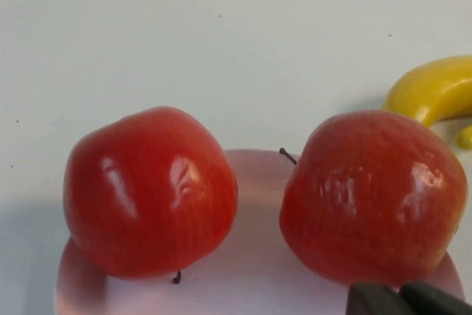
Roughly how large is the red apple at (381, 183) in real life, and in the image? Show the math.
True size ≈ 6.9 cm
Opposite edges: (337, 280), (411, 120)
Size in pixels = √((411 - 337)² + (280 - 120)²) = 176 px
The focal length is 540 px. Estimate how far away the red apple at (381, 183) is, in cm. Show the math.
Distance from the camera = focal length × true size / size in pixels = 540 × 6.9 / 176 = 21.2 cm
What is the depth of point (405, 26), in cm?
46.1
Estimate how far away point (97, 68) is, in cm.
43.0
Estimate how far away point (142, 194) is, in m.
0.21
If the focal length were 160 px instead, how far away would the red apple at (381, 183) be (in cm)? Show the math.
Distance from the camera = focal length × true size / size in pixels = 160 × 6.9 / 176 = 6.3 cm
